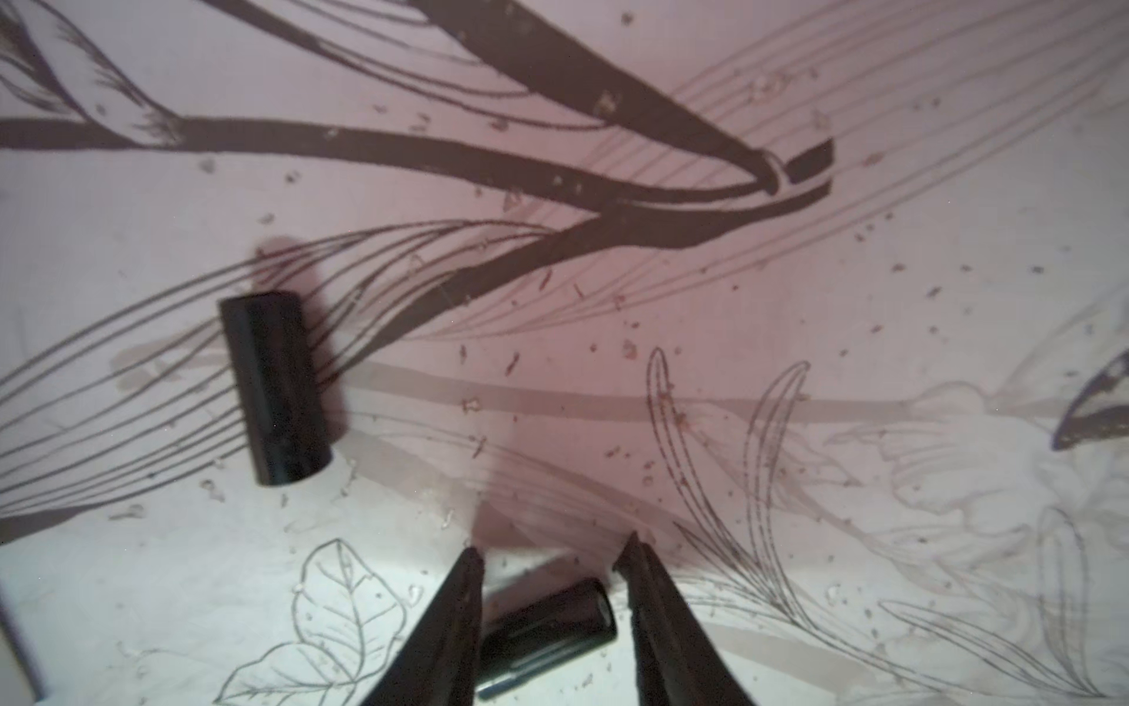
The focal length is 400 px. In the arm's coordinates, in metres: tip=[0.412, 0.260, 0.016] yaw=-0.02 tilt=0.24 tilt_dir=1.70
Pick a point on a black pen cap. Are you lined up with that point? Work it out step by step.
Black pen cap: at (550, 624)
Spot straight below the gripper: (550, 562)
Gap right in the picture ~ 0.000 m
Gap up in the picture ~ -0.012 m
Picture right, in the arm's axes = (cos(yaw), sin(yaw)) = (cos(-0.02), sin(-0.02)) = (1.000, -0.020)
Picture up, in the arm's axes = (-sin(yaw), cos(yaw)) = (0.020, 1.000)
Move = gap right * picture right + gap up * picture up = 0.000 * (1.000, -0.020) + (-0.012) * (0.020, 1.000) = (0.000, -0.012) m
Target = tip + move = (0.412, 0.260) + (0.000, -0.012) = (0.412, 0.248) m
Distance to move = sqrt(0.000**2 + (-0.012)**2) = 0.012 m
Lined up (within 0.02 m)? 0.012 < 0.02, so yes
